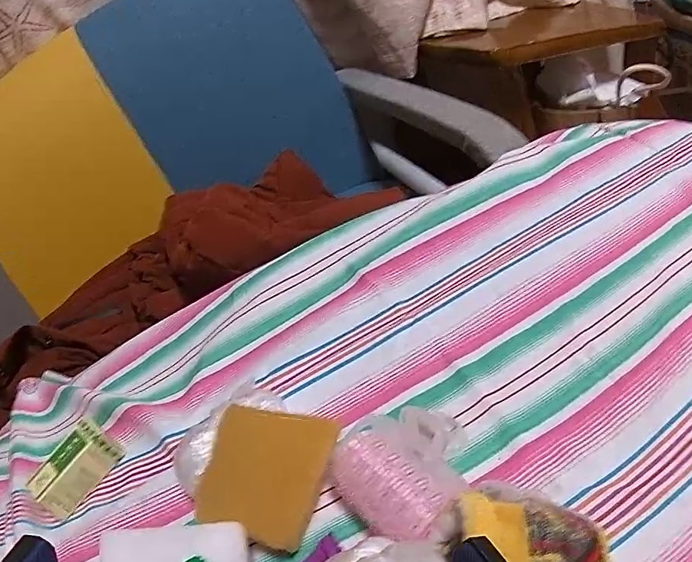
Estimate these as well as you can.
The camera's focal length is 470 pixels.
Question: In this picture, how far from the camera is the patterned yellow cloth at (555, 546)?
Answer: 0.132 meters.

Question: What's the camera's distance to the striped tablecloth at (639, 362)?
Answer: 0.228 meters.

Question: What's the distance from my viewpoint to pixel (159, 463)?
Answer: 0.270 meters.

